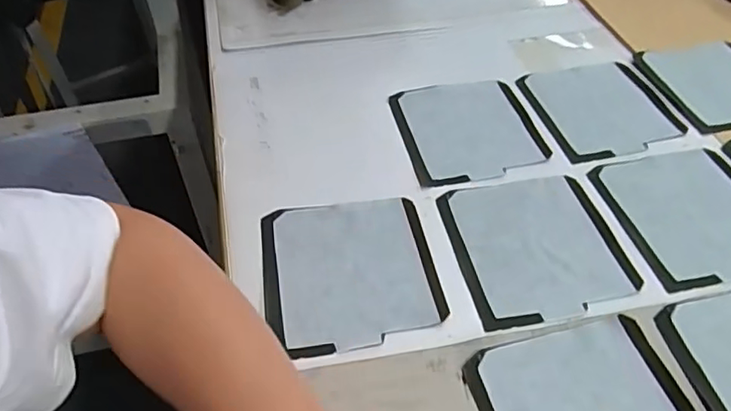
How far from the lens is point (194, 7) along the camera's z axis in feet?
2.763

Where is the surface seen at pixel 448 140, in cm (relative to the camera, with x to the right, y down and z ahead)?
(7.6, -6.0, 52.5)

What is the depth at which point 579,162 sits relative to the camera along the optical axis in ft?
1.683

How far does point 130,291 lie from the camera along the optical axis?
31.7cm

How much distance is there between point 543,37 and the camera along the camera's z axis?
64.8cm

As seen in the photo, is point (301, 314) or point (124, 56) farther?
point (124, 56)

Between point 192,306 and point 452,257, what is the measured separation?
20.1 cm

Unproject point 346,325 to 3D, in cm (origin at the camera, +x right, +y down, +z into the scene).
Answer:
(-1.3, 8.3, 39.6)

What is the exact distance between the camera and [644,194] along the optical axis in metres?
0.486

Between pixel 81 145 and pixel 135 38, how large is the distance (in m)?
0.799

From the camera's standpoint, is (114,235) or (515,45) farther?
(515,45)

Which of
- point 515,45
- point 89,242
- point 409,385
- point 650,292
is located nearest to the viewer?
point 89,242

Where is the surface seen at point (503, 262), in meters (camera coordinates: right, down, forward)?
(0.106, 0.043, 0.436)

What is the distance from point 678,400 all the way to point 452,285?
15.9 cm

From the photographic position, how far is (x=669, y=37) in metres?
0.722

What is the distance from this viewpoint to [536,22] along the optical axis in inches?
26.78

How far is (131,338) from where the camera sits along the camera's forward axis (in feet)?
1.036

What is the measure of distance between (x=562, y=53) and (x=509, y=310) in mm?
342

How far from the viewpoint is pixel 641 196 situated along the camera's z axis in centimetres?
48.4

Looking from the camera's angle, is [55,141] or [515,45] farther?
[55,141]

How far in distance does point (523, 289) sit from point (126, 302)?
26.9 centimetres

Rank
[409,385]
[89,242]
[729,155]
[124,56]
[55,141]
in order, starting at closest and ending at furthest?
[89,242] < [409,385] < [729,155] < [55,141] < [124,56]

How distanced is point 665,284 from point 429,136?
231 millimetres
